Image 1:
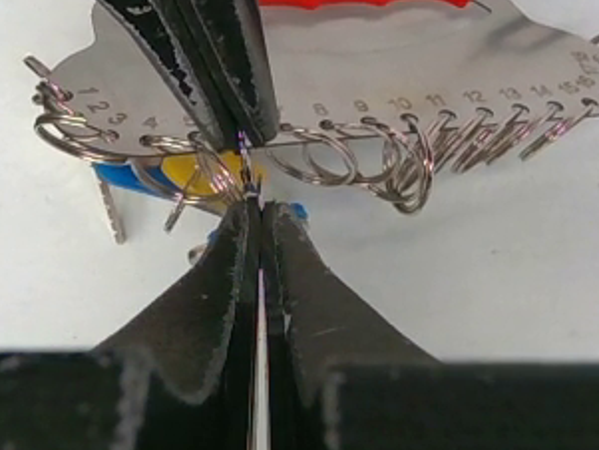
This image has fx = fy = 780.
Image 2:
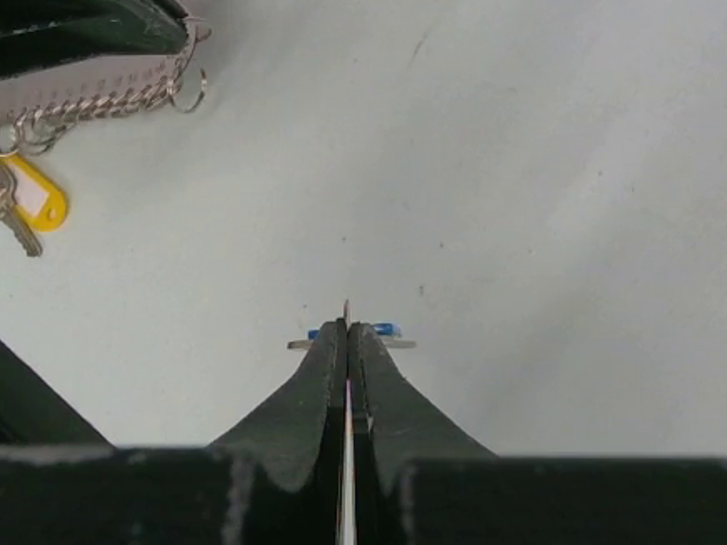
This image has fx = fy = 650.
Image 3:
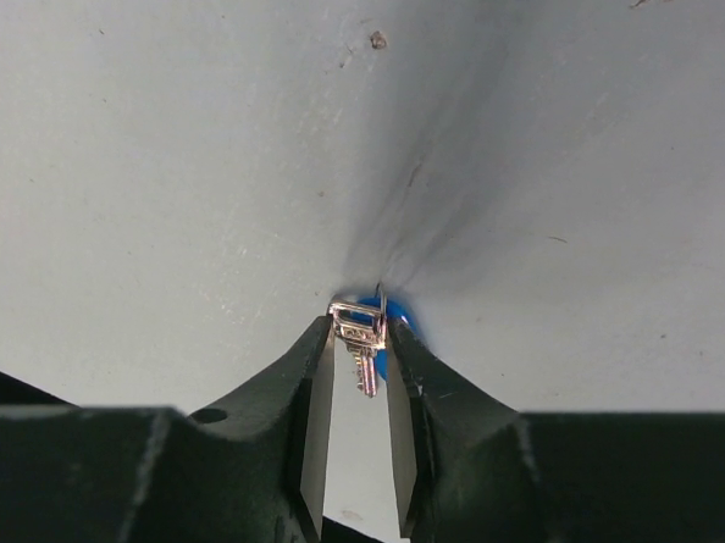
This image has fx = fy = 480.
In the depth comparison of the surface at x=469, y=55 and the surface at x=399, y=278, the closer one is the surface at x=469, y=55.
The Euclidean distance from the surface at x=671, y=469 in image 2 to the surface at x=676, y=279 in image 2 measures 246 millimetres.
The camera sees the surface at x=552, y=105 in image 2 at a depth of 273 millimetres.
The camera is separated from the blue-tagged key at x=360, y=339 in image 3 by 174 millimetres.
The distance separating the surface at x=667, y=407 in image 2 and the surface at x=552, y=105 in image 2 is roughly 129 millimetres.
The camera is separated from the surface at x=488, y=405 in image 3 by 79 millimetres.
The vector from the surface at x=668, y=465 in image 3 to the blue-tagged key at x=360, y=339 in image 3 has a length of 145 millimetres.
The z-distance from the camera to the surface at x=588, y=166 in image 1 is 250 millimetres.
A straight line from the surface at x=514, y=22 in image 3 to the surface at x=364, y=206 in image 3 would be 63 millimetres long.
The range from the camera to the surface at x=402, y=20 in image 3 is 111 millimetres.
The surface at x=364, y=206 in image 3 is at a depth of 145 millimetres.
